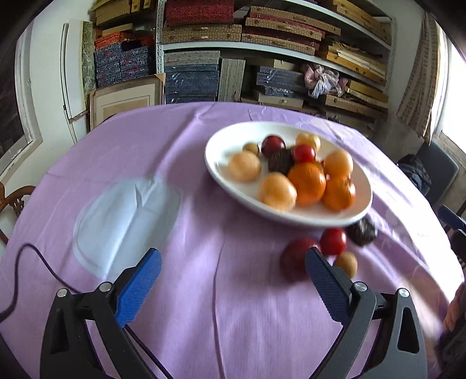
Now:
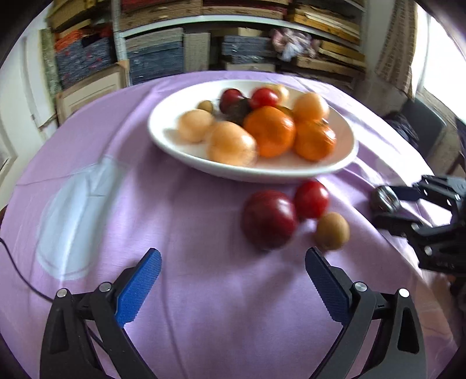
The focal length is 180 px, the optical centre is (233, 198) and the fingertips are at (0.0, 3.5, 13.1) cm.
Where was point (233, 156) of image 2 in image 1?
[281, 205]
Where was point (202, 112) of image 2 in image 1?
[251, 154]
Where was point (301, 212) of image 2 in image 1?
[325, 251]
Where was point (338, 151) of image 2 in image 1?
[357, 203]
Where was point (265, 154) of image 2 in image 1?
[301, 203]
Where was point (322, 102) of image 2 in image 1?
[349, 160]
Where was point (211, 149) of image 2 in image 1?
[263, 196]
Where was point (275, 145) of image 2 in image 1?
[311, 198]
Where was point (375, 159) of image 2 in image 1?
[386, 209]
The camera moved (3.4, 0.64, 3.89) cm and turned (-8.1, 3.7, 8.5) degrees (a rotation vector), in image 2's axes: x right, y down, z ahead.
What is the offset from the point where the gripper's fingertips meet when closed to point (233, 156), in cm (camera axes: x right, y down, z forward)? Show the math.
In image 1: (281, 205)
Lens distortion: small
Corrected for the turn = (281, 205) rotated by (8.1, -3.7, -8.5) degrees = (268, 173)
Parallax in x = 268 - 233 = 35 px
Pixels from centre = 268 - 233 = 35 px
Depth = (focal length * move right - pixels from centre * move ahead) / parallax = (180 * 3.4 - 35 * 3.89) / 35 = (612 - 136.15) / 35 = 475.85 / 35 = 13.6 cm
Right of the camera = (x - centre x) * depth / focal length = (233 - 233) * 13.6 / 180 = 0.0 cm
Down from the camera = (y - centre y) * depth / focal length = (156 - 198) * 13.6 / 180 = -3.2 cm
From the fingertips = (right, down, depth) - fingertips = (0.0, -3.2, 13.6) - (0.0, 3.5, 13.1) = (0.0, -6.7, 0.5) cm
Is that point where the fingertips would close? no
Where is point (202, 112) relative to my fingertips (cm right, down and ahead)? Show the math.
In image 1: (251, 154)
Lens distortion: too large to triangulate
Depth ~ 18.1 cm
Right of the camera ~ -3.5 cm
Down from the camera ~ -9.6 cm
From the fingertips = (right, down, depth) - fingertips = (-3.5, -9.6, 18.1) - (0.0, 3.5, 13.1) = (-3.5, -13.1, 5.0) cm
Is that point where the fingertips would close? no
